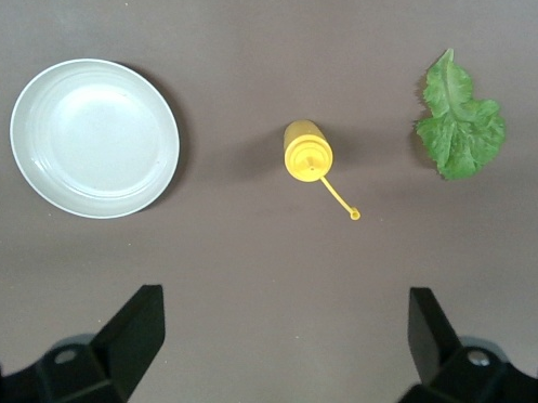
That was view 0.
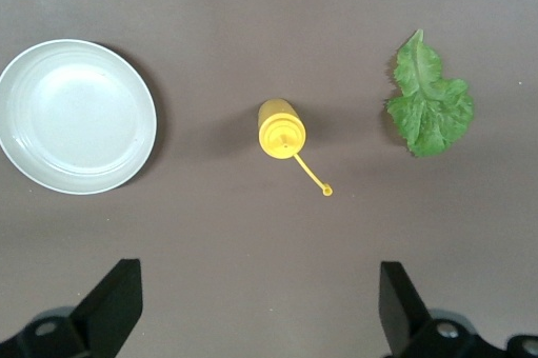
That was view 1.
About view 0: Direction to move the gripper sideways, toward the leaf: right.
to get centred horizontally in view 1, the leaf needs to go left.
